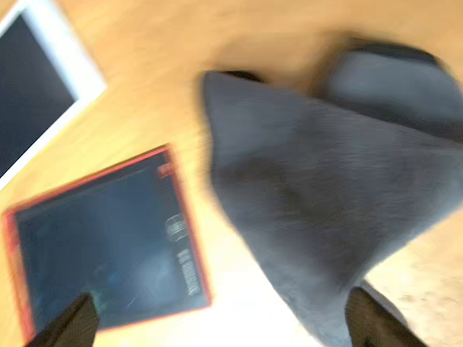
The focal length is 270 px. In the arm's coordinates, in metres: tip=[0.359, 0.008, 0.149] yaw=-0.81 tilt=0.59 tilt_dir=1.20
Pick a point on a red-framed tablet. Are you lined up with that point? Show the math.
Red-framed tablet: at (108, 238)
Spot straight below the gripper: (255, 229)
Error right in the picture ≈ -0.148 m
Error up in the picture ≈ -0.019 m
Picture right, in the arm's axes = (cos(yaw), sin(yaw)) = (cos(-0.81), sin(-0.81)) = (0.689, -0.724)
Picture up, in the arm's axes = (-sin(yaw), cos(yaw)) = (0.724, 0.689)
Move = error right × picture right + error up × picture up = -0.148 × (0.689, -0.724) + (-0.019) × (0.724, 0.689) = (-0.116, 0.094) m
Target = tip + move = (0.359, 0.008) + (-0.116, 0.094) = (0.243, 0.102) m
Distance to move = √((-0.116)² + 0.094²) = 0.149 m
Lined up (within 0.02 m)? 0.149 ≥ 0.02, so no
